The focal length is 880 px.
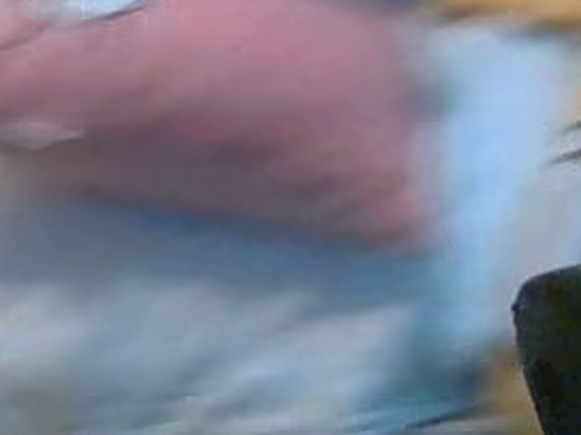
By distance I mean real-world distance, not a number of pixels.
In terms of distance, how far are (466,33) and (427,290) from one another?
25.9cm

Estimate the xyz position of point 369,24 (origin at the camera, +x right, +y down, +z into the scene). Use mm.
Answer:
(39, -99, 459)

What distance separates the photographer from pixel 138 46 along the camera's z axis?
0.401 metres

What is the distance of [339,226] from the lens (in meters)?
0.421

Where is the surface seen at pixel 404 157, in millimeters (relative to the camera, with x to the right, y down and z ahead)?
(53, -29, 434)

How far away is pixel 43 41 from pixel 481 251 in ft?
0.816

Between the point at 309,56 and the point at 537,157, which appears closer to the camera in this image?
the point at 309,56

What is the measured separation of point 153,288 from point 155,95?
0.363 feet

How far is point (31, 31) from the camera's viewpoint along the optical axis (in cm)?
40.4

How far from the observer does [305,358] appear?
1.446 feet

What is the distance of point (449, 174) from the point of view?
0.509 m

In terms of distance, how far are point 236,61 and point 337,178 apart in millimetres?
72

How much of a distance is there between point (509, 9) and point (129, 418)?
391 mm

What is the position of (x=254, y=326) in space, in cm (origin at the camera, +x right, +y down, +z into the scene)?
(-2.0, 5.7, 44.8)

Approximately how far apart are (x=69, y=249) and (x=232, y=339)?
0.104 m

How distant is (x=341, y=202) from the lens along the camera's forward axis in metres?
0.415

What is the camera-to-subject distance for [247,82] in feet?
1.322

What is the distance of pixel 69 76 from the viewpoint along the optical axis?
1.298 ft

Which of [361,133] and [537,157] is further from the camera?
[537,157]

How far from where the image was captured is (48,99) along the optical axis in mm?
395
